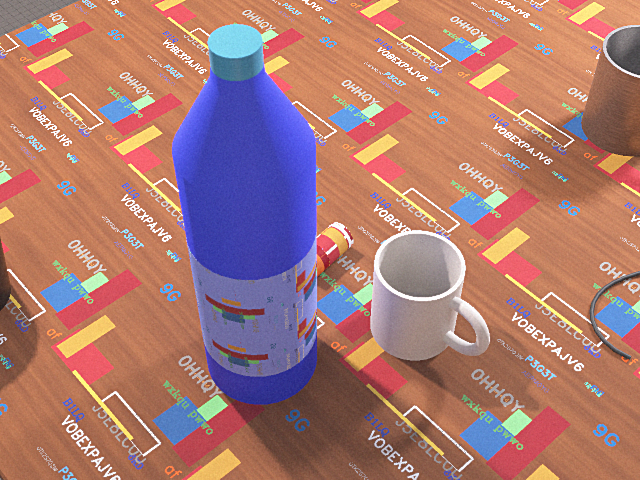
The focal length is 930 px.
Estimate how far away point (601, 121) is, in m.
0.883
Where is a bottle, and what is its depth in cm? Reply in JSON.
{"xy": [250, 223], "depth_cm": 55.8}
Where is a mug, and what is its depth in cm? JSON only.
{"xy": [421, 318], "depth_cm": 70.0}
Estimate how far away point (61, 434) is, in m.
0.700
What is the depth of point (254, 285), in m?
0.604
